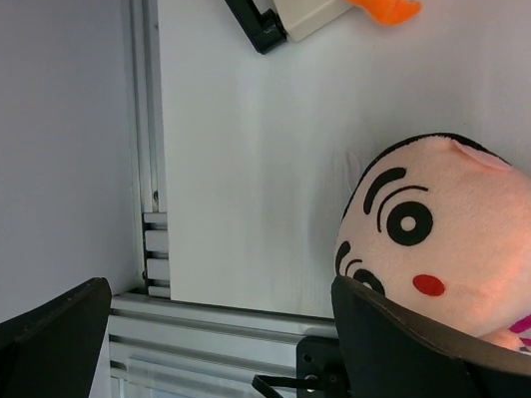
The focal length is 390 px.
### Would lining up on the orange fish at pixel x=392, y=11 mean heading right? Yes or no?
yes

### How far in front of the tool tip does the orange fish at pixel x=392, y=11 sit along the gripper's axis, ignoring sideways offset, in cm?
~18.0 centimeters

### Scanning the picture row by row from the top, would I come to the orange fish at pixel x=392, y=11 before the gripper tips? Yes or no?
yes

